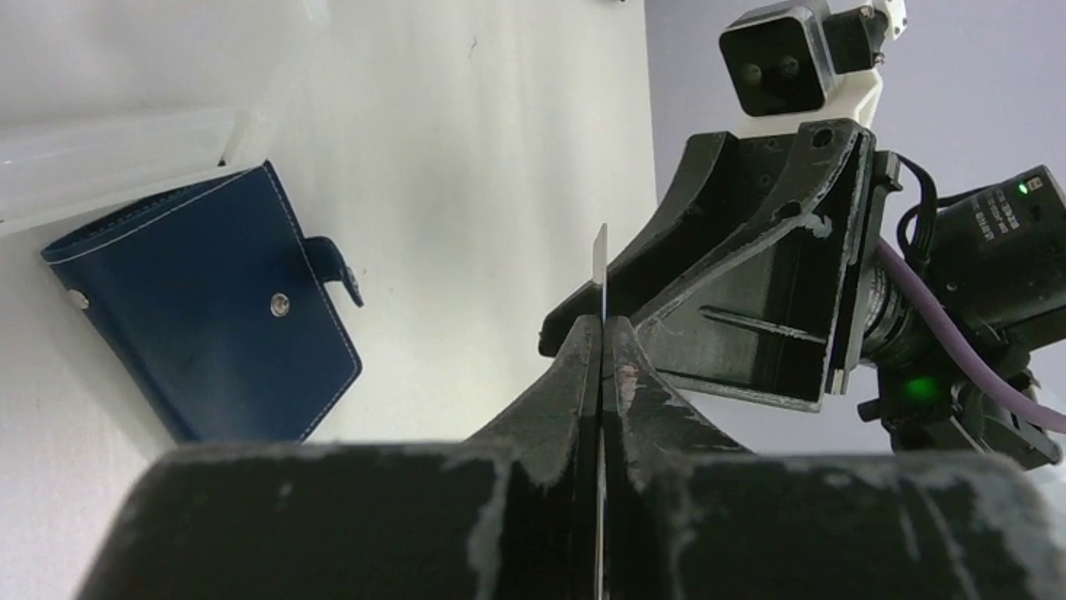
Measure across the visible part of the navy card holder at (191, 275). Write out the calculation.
Actual span ≈ 8.1 cm
Edges: (131, 375), (318, 237)
Apparent span = √((318 − 131)² + (375 − 237)²) = 232 px
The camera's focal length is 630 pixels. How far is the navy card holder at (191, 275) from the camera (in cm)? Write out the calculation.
Distance = focal length × actual span / apparent span = 630 × 8.1 / 232 = 22.0 cm
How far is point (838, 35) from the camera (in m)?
0.249
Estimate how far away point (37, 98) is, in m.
0.183
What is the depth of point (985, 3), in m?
0.671
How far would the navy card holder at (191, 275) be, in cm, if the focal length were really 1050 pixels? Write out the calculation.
Distance = focal length × actual span / apparent span = 1050 × 8.1 / 232 = 36.7 cm
